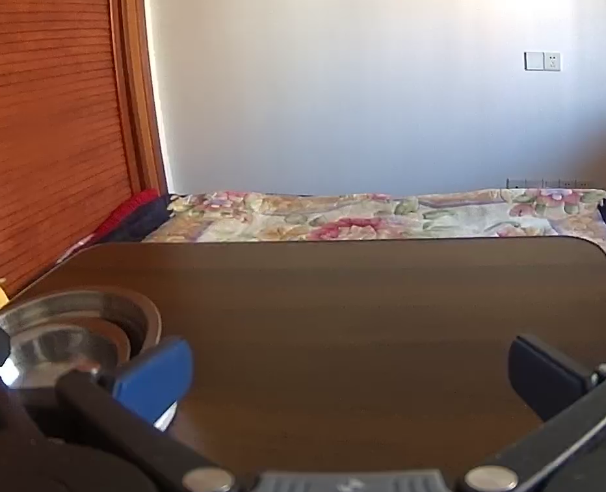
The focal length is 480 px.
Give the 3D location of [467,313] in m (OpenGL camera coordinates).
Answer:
(0.136, -0.057, -0.384)

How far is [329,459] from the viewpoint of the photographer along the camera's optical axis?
0.260m

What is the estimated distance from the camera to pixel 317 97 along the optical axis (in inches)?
84.78

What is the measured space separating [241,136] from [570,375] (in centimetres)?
233.6

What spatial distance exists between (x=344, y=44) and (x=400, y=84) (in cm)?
31.1

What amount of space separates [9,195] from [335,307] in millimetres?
925

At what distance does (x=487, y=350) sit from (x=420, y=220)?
3.325 ft

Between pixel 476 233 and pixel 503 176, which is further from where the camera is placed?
pixel 503 176

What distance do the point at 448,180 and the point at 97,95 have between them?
1.537 meters

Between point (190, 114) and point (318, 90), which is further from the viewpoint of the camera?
point (190, 114)

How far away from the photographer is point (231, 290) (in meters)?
0.477

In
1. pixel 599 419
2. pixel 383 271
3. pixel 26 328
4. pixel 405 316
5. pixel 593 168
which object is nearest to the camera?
pixel 599 419

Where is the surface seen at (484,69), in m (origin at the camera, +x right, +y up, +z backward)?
(0.781, 0.770, -1.899)

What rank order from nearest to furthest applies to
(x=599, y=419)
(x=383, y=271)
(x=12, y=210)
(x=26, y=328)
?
1. (x=599, y=419)
2. (x=26, y=328)
3. (x=383, y=271)
4. (x=12, y=210)

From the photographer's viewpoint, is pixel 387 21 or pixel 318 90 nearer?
pixel 387 21

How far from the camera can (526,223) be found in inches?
47.37

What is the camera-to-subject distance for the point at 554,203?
4.228 ft

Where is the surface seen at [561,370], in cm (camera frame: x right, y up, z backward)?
(5.6, -2.8, -9.3)

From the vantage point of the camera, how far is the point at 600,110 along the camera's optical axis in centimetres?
179.6

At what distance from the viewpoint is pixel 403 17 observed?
1.914 m

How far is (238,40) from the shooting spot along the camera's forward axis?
2.152m

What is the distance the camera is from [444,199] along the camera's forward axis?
4.783 ft

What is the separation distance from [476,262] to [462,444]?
0.248 metres
